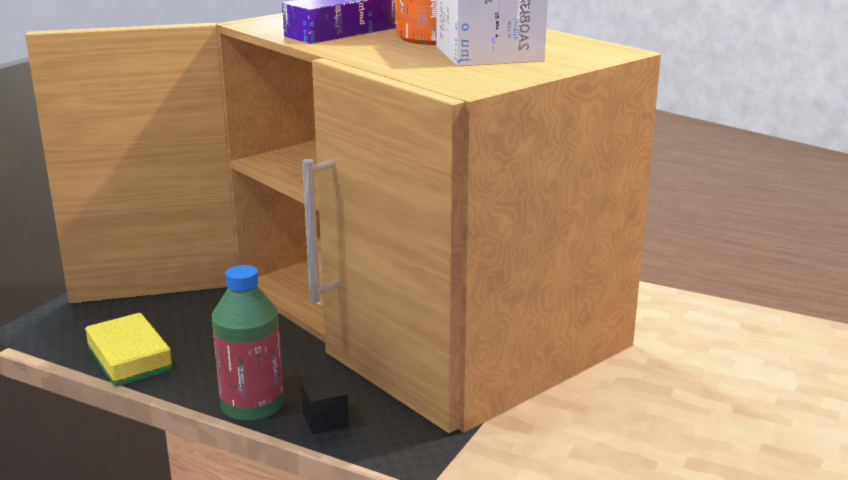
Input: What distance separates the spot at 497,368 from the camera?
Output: approximately 97.1cm
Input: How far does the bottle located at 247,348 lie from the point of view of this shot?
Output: approximately 95.4cm
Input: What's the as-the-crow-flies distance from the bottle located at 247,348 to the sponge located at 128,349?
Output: approximately 17.9cm
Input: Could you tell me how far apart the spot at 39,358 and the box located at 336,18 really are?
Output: approximately 49.4cm
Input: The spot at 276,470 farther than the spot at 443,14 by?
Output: approximately 108.1cm
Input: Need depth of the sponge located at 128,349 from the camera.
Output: approximately 105.9cm
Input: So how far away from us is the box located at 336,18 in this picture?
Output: approximately 104.5cm
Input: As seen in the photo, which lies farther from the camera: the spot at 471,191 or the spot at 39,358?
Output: the spot at 39,358
